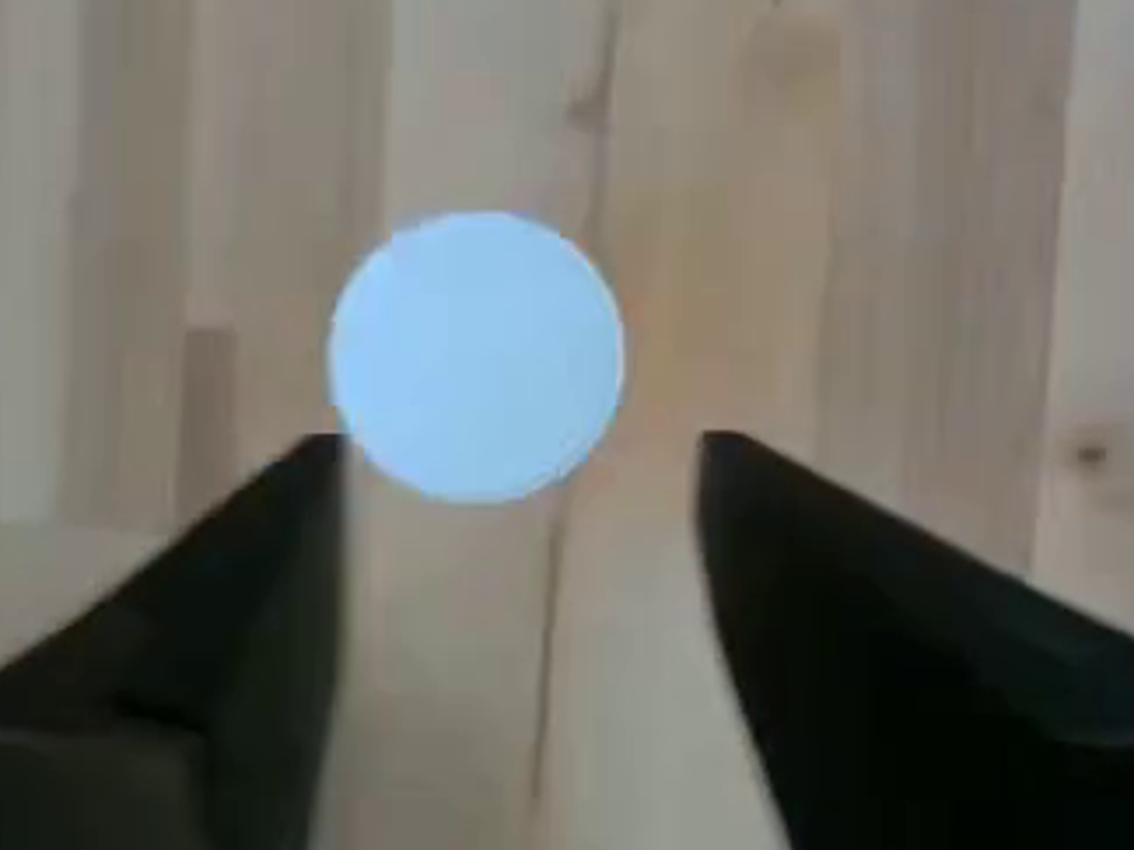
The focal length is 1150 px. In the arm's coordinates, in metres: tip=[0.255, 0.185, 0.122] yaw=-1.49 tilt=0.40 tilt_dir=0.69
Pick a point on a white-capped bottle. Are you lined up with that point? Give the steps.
White-capped bottle: pixel (481, 362)
Going straight down, the gripper lands at: (611, 409)
Gap right in the picture: about -0.020 m
Gap up in the picture: about 0.007 m
Picture right, in the arm's axes = (cos(yaw), sin(yaw)) = (cos(-1.49), sin(-1.49)) = (0.081, -0.997)
Picture up, in the arm's axes = (-sin(yaw), cos(yaw)) = (0.997, 0.081)
Move = gap right * picture right + gap up * picture up = -0.020 * (0.081, -0.997) + 0.007 * (0.997, 0.081) = (0.005, 0.021) m
Target = tip + move = (0.255, 0.185) + (0.005, 0.021) = (0.260, 0.206) m
Length of the move = sqrt(0.005^2 + 0.021^2) = 0.022 m
Lined up (within 0.02 m)? 0.022 >= 0.02, so no
